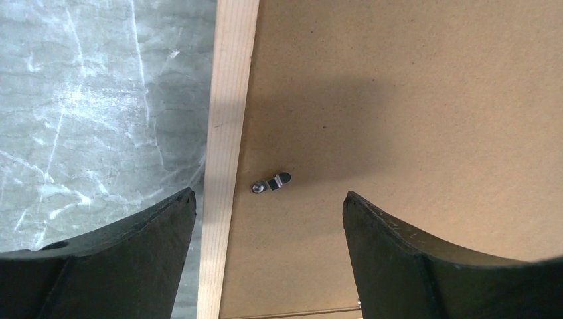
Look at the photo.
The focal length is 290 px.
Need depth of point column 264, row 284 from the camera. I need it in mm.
205 millimeters.
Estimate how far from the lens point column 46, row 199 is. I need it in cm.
It's roughly 14.7 centimeters from the lens.
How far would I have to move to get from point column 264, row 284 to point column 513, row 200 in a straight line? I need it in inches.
About 7.7 inches apart.
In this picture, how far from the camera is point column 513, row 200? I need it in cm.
Point column 513, row 200 sits about 21.3 centimeters away.
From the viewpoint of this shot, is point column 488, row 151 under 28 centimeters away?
yes
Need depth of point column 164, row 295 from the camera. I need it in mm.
Depth: 109 millimeters.
